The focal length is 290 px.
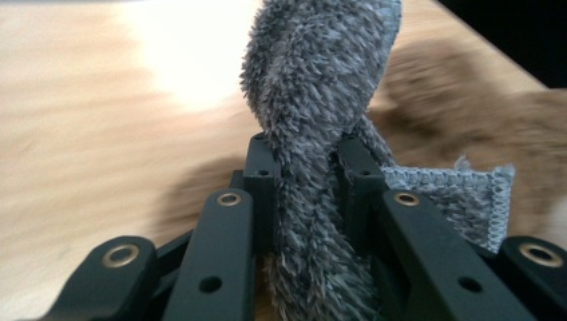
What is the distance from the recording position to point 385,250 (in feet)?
0.250

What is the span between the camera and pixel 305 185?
0.306ft

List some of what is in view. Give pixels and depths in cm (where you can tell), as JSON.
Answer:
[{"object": "bear", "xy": [468, 126]}, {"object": "cloth", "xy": [314, 100], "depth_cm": 9.6}]

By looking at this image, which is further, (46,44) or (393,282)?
(46,44)

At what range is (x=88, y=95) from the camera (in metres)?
0.259

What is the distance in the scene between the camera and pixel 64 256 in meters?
0.181

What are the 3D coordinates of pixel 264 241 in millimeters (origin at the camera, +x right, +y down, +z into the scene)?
(-6, 24, 88)

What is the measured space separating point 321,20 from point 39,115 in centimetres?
25.4

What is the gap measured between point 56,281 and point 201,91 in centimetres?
19.1

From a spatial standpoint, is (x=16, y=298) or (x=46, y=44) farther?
(x=46, y=44)

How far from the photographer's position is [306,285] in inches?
3.37

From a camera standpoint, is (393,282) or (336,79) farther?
(336,79)

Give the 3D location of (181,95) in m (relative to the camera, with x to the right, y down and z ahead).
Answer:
(-0.099, -0.063, 0.280)

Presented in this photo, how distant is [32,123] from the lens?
23.1cm

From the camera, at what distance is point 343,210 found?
8.9cm

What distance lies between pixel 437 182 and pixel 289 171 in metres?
0.072

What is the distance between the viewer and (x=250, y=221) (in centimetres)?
6.9

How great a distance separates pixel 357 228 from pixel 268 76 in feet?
0.213
